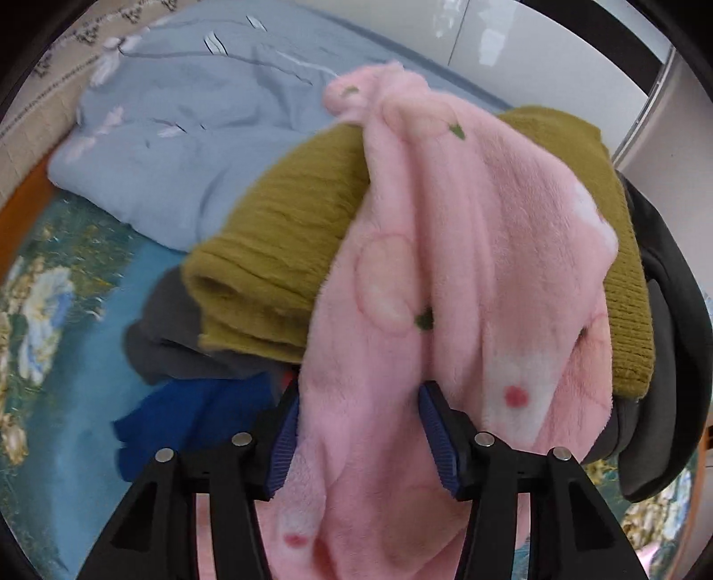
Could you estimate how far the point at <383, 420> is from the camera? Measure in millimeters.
about 103 mm
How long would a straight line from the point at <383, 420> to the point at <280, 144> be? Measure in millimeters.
about 301 mm
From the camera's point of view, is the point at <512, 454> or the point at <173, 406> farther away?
the point at <173, 406>
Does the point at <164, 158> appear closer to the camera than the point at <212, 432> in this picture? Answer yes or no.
no
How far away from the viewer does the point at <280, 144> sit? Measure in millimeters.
about 264 mm
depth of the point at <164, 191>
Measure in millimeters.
about 243 mm
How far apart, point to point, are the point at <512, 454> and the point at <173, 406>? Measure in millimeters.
about 229 mm
